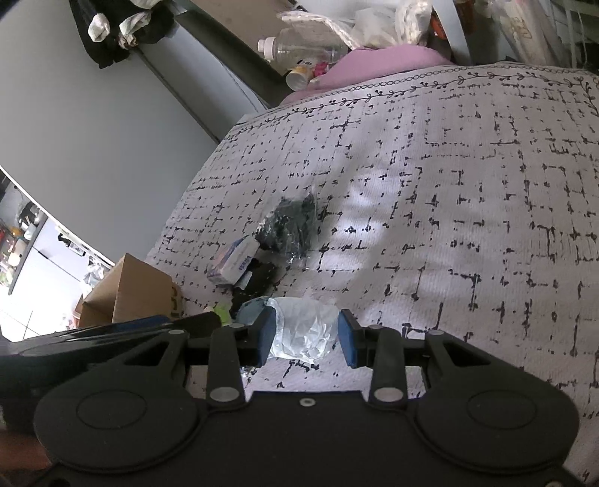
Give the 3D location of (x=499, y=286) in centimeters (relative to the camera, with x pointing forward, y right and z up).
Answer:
(15.0, 12.6, -2.6)

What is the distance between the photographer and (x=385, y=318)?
0.18 meters

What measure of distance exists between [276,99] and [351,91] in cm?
31.4

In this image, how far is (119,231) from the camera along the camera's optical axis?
3.845 feet

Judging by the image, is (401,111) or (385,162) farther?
(401,111)

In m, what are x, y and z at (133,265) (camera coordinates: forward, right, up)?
(0.294, -0.212, -0.022)

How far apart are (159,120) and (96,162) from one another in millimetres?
423

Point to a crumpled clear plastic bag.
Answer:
[303, 330]

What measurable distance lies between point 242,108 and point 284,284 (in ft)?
4.16

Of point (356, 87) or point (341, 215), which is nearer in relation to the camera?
point (341, 215)

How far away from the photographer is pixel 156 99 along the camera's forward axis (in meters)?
1.21

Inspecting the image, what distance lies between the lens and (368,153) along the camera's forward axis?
0.31 metres

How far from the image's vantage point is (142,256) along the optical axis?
50.45 inches

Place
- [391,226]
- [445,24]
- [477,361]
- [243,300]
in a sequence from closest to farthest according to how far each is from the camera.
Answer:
[477,361]
[391,226]
[243,300]
[445,24]

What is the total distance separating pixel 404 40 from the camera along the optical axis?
1.476 ft

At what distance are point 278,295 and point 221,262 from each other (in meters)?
0.07

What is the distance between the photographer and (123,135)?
3.640 feet

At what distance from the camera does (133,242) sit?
1.24m
